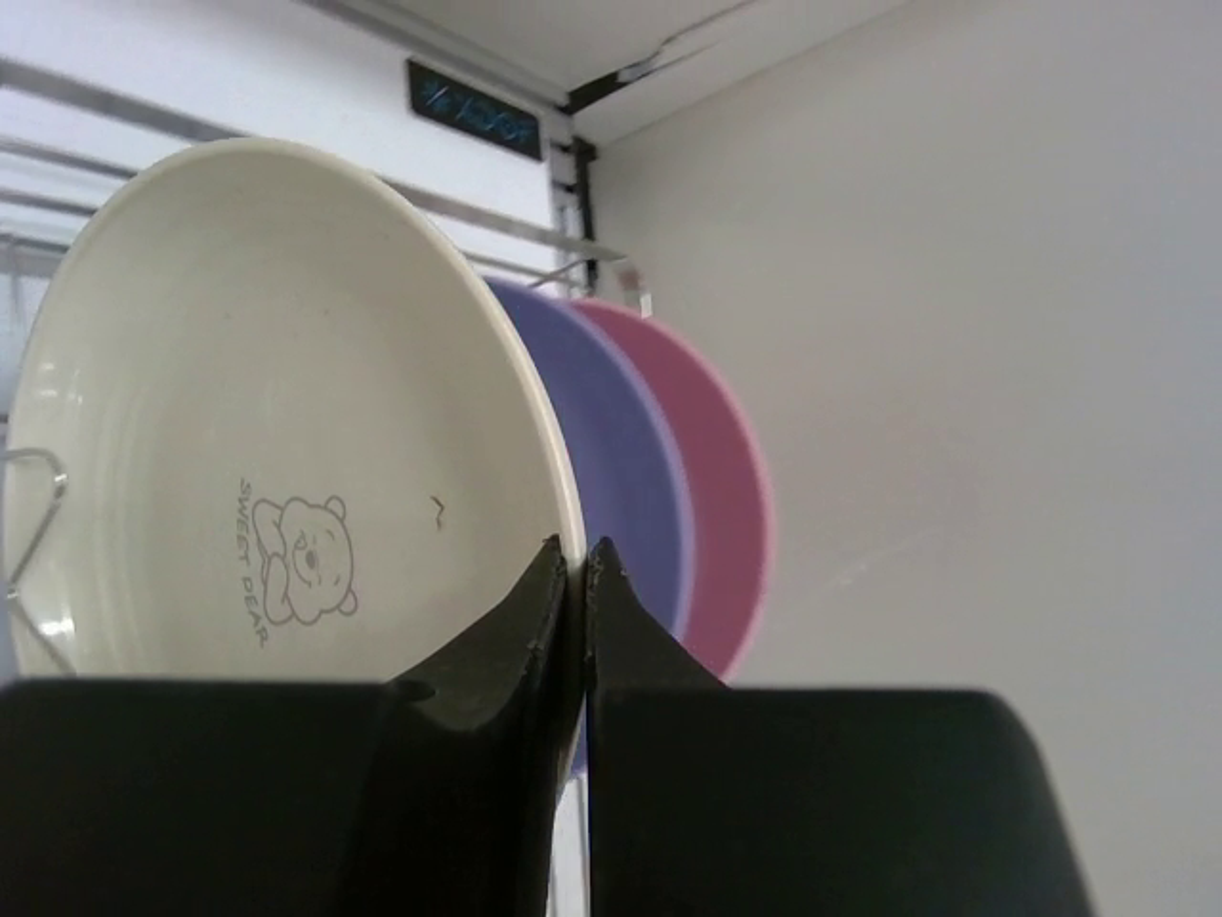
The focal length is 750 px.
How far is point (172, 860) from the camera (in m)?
0.029
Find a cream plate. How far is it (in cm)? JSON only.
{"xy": [287, 400], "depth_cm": 19.0}
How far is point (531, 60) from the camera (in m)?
0.493
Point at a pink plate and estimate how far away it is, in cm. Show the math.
Location: (722, 463)
Edge pixels: (649, 320), (750, 637)
Apparent size = √((750 − 649)² + (637 − 320)²) = 333 px
Actual size ≈ 13.1 cm
Distance = focal length × actual size / apparent size = 750 × 13.1 / 333 = 29.5 cm
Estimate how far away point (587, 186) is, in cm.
59.4
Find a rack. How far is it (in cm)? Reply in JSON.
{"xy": [86, 96], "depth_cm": 29.2}
